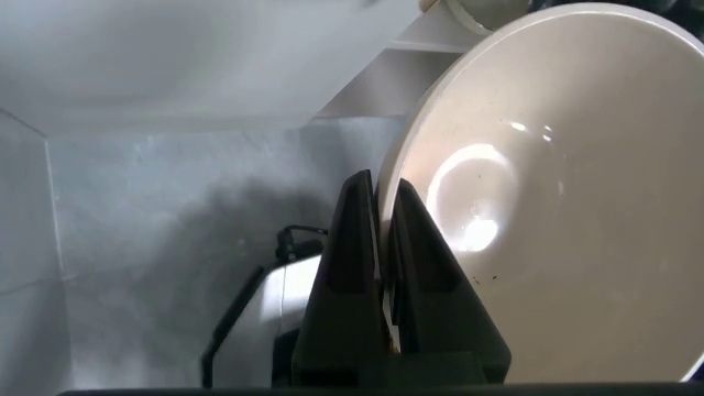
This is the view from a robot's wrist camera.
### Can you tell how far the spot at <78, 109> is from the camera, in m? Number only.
0.420

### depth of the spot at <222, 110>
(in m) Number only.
0.511

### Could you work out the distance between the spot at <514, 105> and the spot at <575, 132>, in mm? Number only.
31

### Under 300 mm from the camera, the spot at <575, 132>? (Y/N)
Y

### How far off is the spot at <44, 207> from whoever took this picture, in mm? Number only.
582

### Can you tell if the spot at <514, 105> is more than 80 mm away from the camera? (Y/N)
Y

